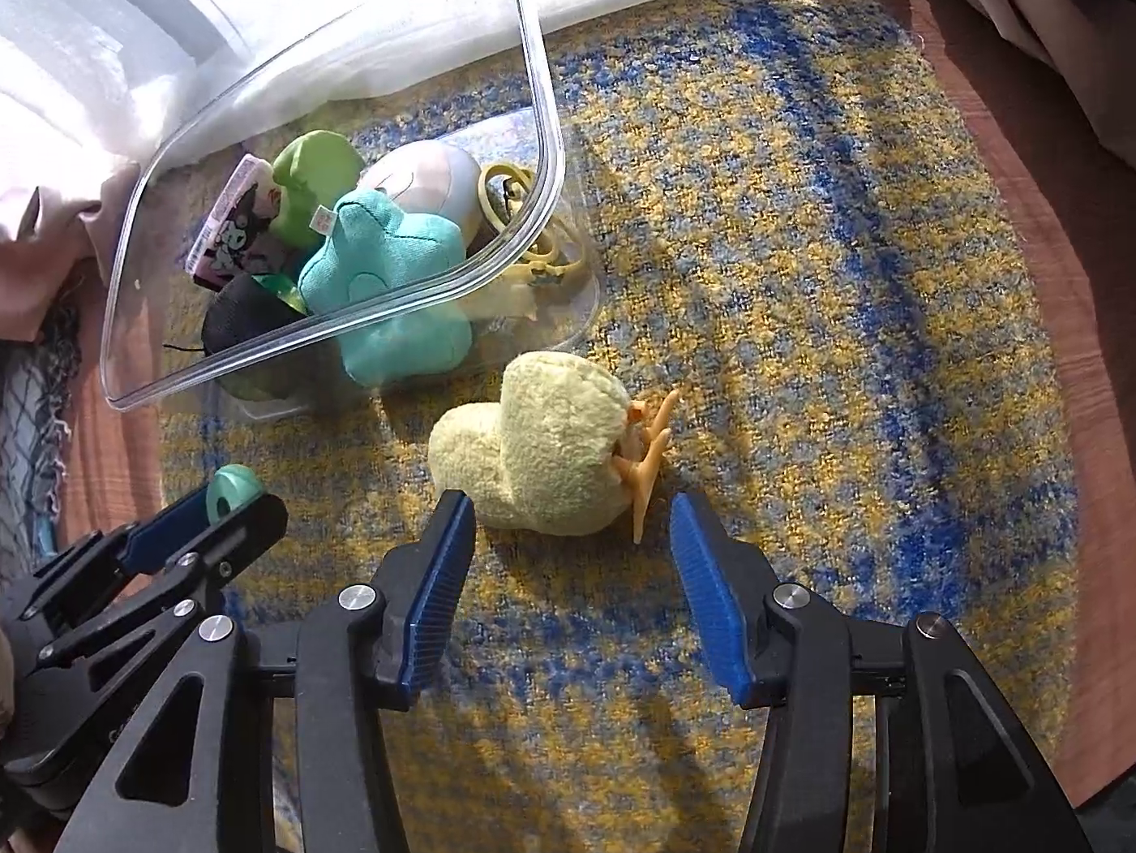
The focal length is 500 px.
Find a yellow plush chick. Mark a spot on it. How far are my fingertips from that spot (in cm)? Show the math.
Where the fingertips would meet: at (572, 507), depth ≈ 12.9 cm
Yellow plush chick: at (557, 458), depth ≈ 13.8 cm
Forward = object depth − fingertip depth = 13.8 − 12.9 = 0.9 cm
Right of the fingertips ≈ -0.4 cm
Down from the fingertips ≈ -1.2 cm
Total distance = √(forward² + right² + down²) = √(0.9² + (-0.4)² + (-1.2)²) = 1.6 cm
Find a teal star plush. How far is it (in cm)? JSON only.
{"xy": [377, 248], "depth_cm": 17.1}
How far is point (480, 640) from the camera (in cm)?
18.2
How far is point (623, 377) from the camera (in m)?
0.190
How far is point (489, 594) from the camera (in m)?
0.186
